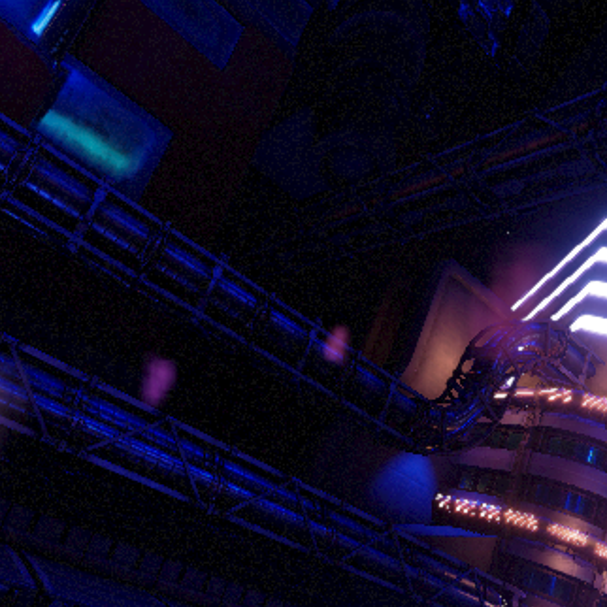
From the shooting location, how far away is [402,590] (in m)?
22.3

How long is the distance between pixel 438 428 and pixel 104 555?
17.5 m

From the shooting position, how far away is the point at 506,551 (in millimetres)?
33382

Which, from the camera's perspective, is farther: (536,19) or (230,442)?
(536,19)

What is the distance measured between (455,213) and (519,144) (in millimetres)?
4604

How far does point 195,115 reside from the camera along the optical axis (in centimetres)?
3433

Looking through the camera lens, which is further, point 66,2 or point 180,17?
point 180,17

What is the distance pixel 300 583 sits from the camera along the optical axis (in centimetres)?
2117

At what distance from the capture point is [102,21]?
3173 cm

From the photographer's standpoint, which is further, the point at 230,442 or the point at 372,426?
the point at 230,442

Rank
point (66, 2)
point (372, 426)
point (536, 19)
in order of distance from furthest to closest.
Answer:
point (536, 19) → point (372, 426) → point (66, 2)

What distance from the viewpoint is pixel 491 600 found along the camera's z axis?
26591 mm

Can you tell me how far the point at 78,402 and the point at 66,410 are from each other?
0.83m

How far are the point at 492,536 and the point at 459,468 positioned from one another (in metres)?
6.29

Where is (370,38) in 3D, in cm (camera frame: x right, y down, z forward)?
(466, -1908, 4680)

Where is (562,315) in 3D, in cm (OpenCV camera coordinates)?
(1664, 105, 4061)

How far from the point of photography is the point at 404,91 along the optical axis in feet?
150

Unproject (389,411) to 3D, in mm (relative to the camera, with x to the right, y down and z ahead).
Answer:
(3879, 5153, 27953)

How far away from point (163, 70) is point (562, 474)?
3129cm

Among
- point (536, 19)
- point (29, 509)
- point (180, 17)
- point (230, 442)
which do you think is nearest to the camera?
point (29, 509)

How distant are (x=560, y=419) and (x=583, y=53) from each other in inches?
1782

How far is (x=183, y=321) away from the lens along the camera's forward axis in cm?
2331

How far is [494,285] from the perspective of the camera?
4674 cm
